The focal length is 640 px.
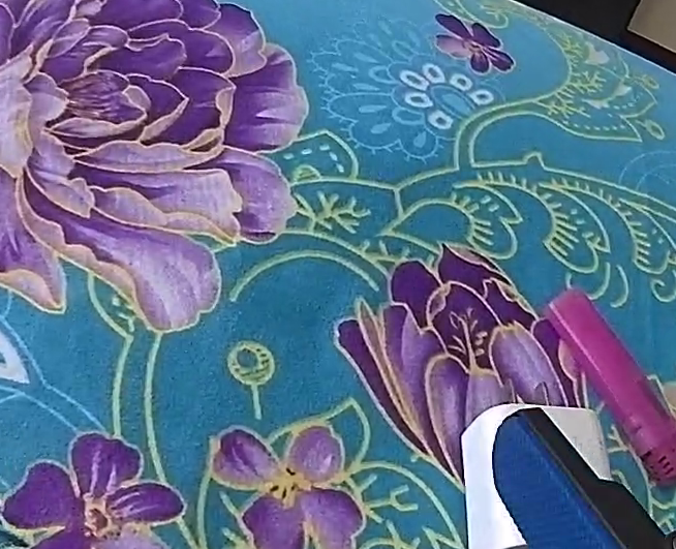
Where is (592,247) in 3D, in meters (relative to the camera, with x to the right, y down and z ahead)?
(0.108, -0.009, 0.253)

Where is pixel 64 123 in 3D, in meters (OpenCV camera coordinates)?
(-0.102, -0.057, 0.219)

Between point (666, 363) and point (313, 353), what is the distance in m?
0.144

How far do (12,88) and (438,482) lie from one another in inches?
8.40

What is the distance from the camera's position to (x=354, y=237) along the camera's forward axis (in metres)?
0.223

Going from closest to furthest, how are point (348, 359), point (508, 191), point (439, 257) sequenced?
1. point (348, 359)
2. point (439, 257)
3. point (508, 191)

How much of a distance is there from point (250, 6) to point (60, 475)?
238 mm

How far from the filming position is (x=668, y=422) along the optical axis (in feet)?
0.654

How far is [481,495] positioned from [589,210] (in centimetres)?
14.9

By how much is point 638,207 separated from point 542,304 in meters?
0.088

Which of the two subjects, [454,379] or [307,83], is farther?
[307,83]

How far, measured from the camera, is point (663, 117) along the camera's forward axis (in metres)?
0.324

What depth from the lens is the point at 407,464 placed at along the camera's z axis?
0.589 feet

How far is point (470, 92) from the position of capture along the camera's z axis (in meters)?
0.288

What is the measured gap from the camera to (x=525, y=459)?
10.8cm

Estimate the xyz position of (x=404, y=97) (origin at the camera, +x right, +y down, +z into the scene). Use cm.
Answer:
(3.1, -7.8, 27.5)

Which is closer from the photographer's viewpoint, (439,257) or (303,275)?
(303,275)

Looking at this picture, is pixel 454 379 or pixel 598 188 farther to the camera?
pixel 598 188

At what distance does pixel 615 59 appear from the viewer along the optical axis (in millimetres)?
347

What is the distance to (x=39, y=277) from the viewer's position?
182 mm

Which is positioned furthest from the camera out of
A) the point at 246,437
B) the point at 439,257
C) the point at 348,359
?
the point at 439,257

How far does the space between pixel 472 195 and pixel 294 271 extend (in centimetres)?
8.7

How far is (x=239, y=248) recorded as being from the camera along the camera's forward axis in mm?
207
